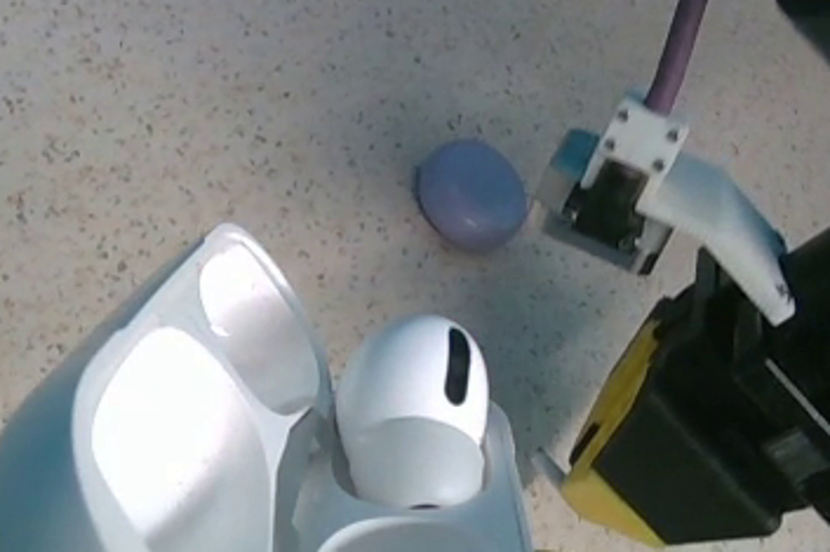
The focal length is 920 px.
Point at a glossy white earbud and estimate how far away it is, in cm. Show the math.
Position in the image: (412, 393)
Endpoints: (337, 412), (487, 412)
Apparent size = 487 − 337 = 150 px
Actual size ≈ 1.4 cm
Distance = focal length × actual size / apparent size = 920 × 1.4 / 150 = 8.6 cm
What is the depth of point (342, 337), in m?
0.34
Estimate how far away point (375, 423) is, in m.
0.08
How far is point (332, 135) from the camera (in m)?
0.38
